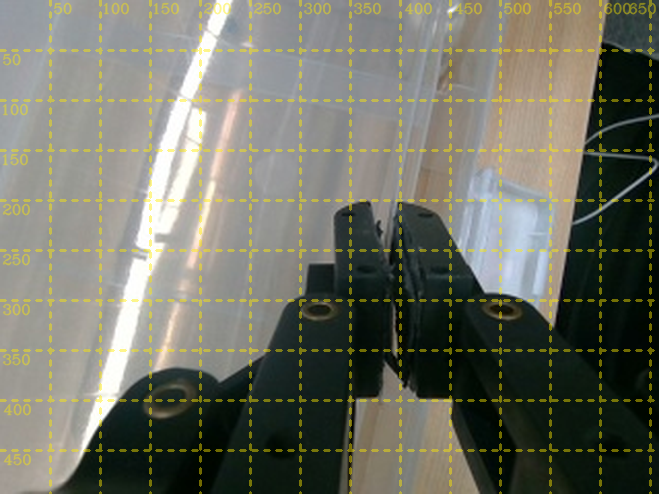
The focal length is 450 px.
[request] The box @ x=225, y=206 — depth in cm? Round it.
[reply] 22 centimetres
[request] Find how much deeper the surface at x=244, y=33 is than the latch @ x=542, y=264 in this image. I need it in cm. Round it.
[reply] 3 centimetres
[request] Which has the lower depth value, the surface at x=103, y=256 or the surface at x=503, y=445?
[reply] The surface at x=503, y=445
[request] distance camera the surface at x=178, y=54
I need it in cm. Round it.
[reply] 22 centimetres
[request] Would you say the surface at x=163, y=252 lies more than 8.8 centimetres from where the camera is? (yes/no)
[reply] Yes
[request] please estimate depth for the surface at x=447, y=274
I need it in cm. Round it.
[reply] 8 centimetres
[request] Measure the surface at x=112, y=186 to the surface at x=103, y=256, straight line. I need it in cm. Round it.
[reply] 3 centimetres
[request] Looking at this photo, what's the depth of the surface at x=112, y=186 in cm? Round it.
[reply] 21 centimetres
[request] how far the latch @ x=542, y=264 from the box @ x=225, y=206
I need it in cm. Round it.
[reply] 15 centimetres
